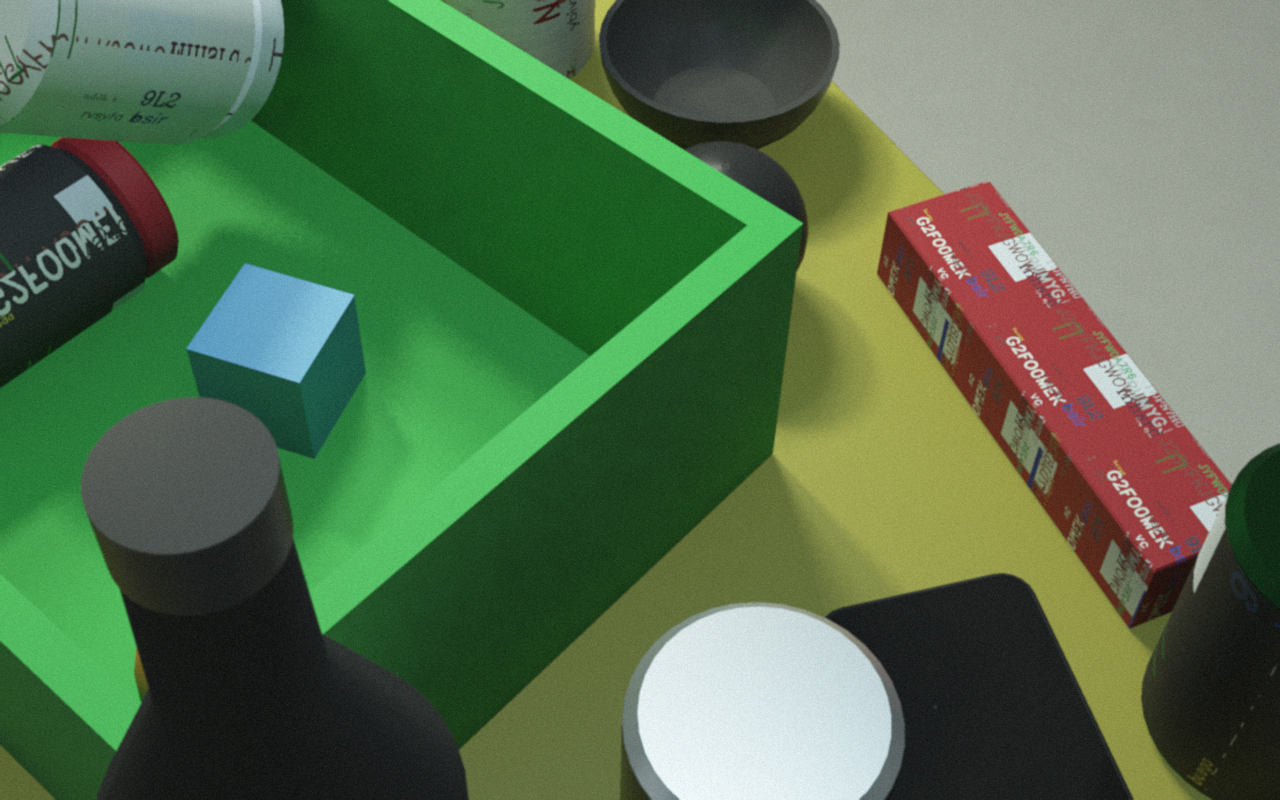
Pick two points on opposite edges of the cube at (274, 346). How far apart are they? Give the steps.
Real size: about 5.9 cm
Opposite edges: (213, 310), (352, 393)
Size in the image = sqrt((352 - 213)^2 + (393 - 310)^2) = 162 px
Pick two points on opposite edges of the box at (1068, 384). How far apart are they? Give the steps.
Real size: about 5.6 cm
Opposite edges: (994, 437), (1121, 347)
Size in the image = sqrt((1121 - 994)^2 + (437 - 347)^2) = 156 px
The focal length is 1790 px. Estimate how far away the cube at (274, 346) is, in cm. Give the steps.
Depth = focal length * real size / size in the image = 1790 * 5.9 / 162 = 65.2 cm
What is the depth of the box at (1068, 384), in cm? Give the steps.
Depth = focal length * real size / size in the image = 1790 * 5.6 / 156 = 64.3 cm
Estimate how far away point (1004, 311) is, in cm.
65.6
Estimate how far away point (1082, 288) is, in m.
1.69
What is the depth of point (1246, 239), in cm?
173.9
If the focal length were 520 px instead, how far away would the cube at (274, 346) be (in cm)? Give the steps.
Depth = focal length * real size / size in the image = 520 * 5.9 / 162 = 18.9 cm
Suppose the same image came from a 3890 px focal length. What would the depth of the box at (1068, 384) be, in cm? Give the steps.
Depth = focal length * real size / size in the image = 3890 * 5.6 / 156 = 139.6 cm
